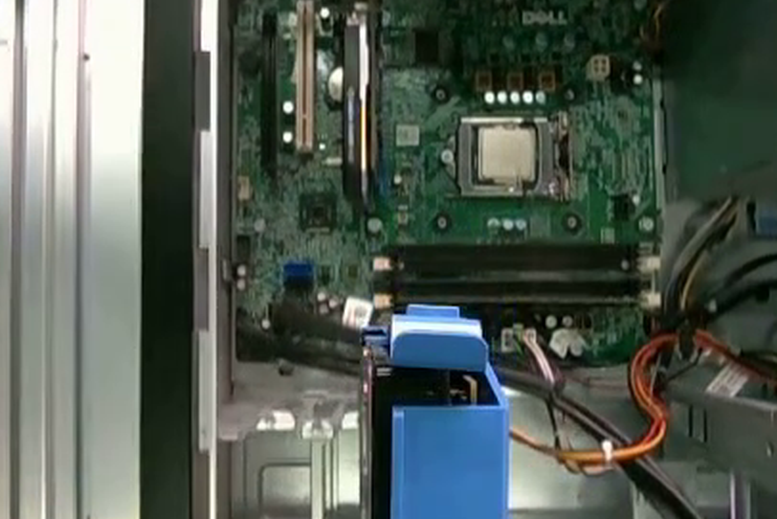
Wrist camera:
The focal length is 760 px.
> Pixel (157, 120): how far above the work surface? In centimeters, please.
17.1 centimeters.
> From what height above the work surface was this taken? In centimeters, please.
44.8 centimeters.
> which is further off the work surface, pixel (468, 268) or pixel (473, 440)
Pixel (473, 440).
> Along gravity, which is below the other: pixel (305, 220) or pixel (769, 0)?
Pixel (305, 220).
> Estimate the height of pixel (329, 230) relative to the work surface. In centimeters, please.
1.7 centimeters.
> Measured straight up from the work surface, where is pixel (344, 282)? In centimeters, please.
1.6 centimeters.
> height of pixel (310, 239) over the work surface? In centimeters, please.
1.6 centimeters.
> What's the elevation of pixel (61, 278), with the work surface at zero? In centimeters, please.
0.0 centimeters.
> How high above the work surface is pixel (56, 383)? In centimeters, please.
0.0 centimeters.
